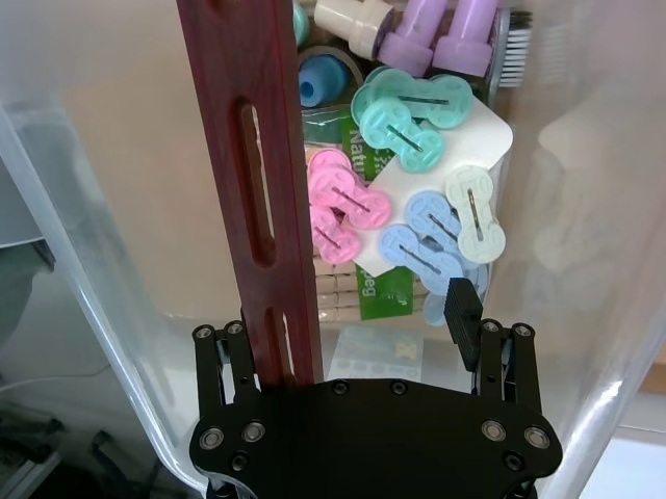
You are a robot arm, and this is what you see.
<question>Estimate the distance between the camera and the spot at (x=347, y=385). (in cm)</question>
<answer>12.4 cm</answer>
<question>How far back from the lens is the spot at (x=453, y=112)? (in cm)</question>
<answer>19.7 cm</answer>
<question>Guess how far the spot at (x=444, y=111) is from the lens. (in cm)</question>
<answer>19.7 cm</answer>
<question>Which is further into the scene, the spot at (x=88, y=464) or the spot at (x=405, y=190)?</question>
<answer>the spot at (x=88, y=464)</answer>
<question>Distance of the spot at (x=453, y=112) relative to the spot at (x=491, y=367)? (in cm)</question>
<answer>12.2 cm</answer>
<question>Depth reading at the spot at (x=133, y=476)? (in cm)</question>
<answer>195.2 cm</answer>
